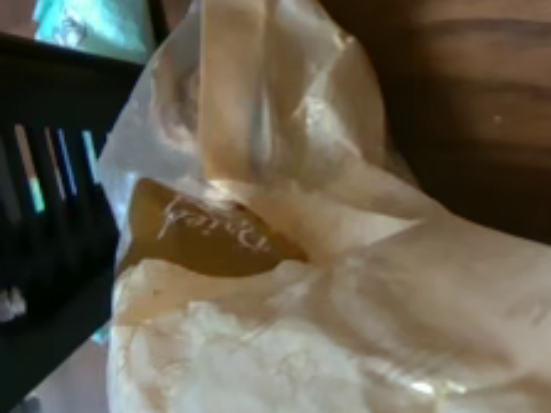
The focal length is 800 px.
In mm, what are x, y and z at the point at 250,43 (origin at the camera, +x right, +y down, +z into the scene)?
(-3, -25, 128)

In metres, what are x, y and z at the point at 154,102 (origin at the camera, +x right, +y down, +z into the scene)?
(-0.019, -0.017, 0.137)

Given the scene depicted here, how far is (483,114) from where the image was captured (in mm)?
129

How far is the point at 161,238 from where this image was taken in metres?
0.118

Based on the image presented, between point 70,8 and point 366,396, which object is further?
point 70,8

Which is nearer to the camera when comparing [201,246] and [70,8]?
[201,246]

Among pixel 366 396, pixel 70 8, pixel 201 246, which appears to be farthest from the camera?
pixel 70 8

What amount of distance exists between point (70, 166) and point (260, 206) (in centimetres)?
5.2

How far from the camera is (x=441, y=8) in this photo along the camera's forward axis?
131 mm

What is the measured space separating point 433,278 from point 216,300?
2.7cm

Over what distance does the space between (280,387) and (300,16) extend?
0.068 m

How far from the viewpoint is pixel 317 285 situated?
95 millimetres

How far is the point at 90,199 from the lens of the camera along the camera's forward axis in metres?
0.163

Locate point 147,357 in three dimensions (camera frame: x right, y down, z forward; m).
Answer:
(-0.014, 0.017, 0.096)

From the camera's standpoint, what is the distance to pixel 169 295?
0.109 metres

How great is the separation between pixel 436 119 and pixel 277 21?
33 mm

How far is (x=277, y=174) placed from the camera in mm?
124

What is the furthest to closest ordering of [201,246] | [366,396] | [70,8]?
[70,8] > [201,246] > [366,396]

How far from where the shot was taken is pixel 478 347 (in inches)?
2.99

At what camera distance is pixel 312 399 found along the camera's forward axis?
78 millimetres

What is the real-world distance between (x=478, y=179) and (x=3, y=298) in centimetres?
8.7

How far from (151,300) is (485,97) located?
6.1 cm
